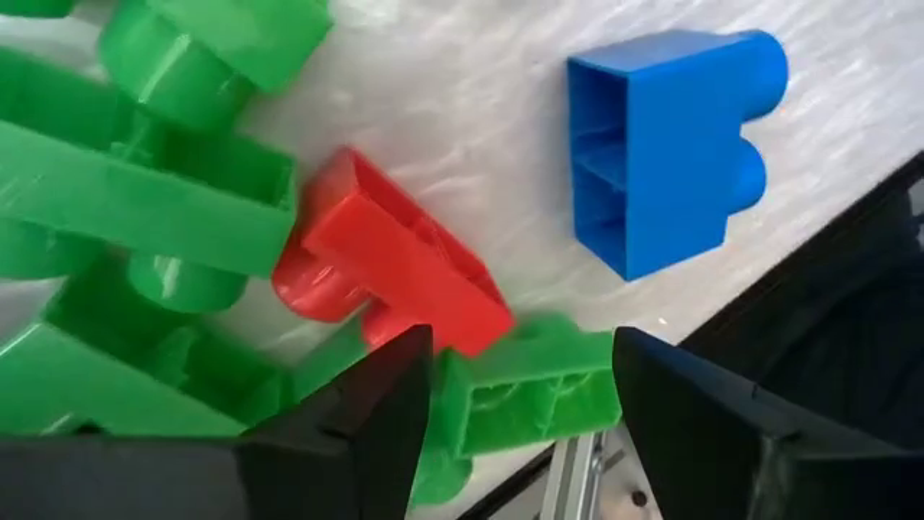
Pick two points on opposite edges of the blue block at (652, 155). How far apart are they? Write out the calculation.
True size ≈ 6.0 cm
Edges: (571, 159), (758, 151)
Size in pixels = √((758 - 571)² + (159 - 151)²) = 187 px
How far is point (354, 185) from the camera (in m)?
0.11
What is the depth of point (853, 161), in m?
0.20
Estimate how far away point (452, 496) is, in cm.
15.5
